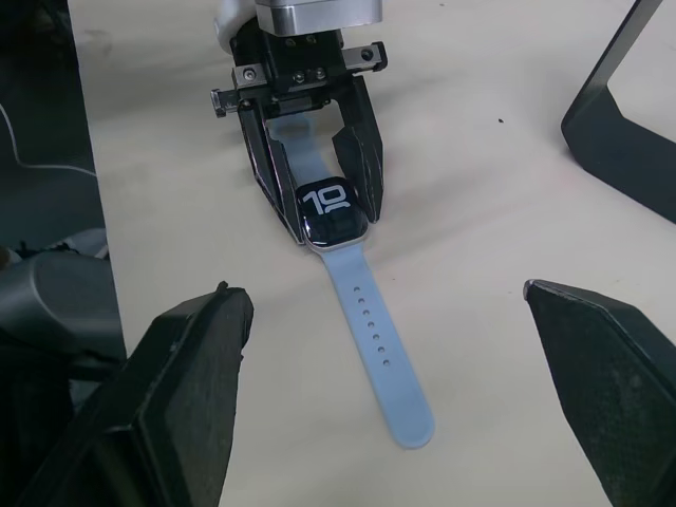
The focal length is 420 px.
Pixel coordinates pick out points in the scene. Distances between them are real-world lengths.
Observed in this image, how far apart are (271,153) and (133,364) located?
15.9 centimetres

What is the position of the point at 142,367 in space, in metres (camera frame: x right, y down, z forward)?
(-0.029, 0.017, 0.061)

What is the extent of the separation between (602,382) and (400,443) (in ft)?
0.385

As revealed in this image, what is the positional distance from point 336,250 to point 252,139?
70mm

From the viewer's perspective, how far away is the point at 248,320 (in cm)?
10.8

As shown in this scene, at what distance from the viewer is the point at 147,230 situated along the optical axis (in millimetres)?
226

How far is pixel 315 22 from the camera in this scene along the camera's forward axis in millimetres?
162

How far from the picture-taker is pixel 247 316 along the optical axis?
0.346ft

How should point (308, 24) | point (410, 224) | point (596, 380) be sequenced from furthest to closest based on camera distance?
point (410, 224) > point (308, 24) > point (596, 380)

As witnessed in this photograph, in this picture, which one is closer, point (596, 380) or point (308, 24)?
point (596, 380)

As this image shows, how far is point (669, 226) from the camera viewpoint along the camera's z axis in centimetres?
23.6

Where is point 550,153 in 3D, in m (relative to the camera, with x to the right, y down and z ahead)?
(0.135, -0.061, 0.260)

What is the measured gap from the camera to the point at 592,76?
219mm

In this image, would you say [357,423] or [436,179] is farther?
[436,179]

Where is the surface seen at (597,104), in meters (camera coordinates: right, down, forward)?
(0.152, -0.086, 0.240)

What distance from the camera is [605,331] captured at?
7.1cm

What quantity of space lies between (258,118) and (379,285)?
0.341ft

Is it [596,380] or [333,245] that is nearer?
[596,380]

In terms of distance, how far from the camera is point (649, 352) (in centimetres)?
6.4

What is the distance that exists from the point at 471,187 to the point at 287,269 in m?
0.118

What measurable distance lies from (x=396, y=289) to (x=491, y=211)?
76 mm

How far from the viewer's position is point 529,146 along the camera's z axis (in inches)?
10.30

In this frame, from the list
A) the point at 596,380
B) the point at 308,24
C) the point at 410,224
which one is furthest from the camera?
the point at 410,224
